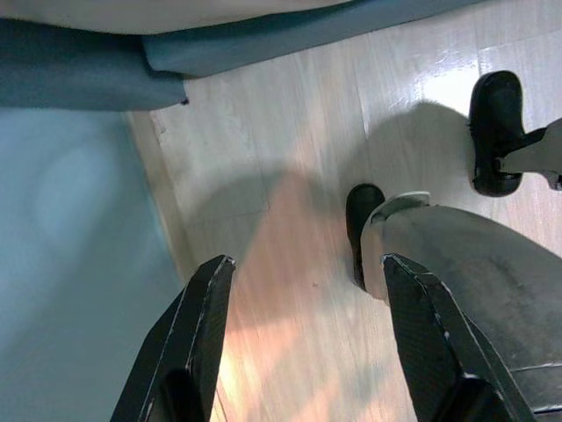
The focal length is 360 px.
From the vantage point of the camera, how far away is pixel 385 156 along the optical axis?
60.2 cm

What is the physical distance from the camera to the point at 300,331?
679mm

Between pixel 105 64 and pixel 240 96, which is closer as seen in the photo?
pixel 105 64

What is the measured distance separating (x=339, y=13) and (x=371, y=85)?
0.666ft

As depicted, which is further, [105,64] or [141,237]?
[141,237]

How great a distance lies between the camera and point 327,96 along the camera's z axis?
59.1 centimetres

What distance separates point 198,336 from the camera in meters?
0.074

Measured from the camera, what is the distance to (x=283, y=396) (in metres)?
0.711

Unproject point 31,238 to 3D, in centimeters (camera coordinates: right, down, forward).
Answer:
(-28.9, 3.3, 40.8)

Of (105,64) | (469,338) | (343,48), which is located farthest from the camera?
(343,48)

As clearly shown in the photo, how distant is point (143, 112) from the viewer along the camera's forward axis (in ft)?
2.061

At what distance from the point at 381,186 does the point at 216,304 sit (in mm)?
558

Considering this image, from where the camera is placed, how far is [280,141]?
612 mm

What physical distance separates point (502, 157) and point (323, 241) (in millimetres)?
310

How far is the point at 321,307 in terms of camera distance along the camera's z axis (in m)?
0.665

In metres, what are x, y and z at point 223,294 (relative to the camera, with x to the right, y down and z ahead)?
(-0.017, 0.024, 0.100)

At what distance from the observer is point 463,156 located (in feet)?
1.942

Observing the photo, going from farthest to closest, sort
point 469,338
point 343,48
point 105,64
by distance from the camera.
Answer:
point 343,48, point 105,64, point 469,338

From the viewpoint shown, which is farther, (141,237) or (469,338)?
(141,237)

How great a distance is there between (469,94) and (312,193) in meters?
0.301

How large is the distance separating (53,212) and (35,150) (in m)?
0.078

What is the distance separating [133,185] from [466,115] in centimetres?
56.5

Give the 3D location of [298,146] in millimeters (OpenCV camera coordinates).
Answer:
(27, -108, 611)
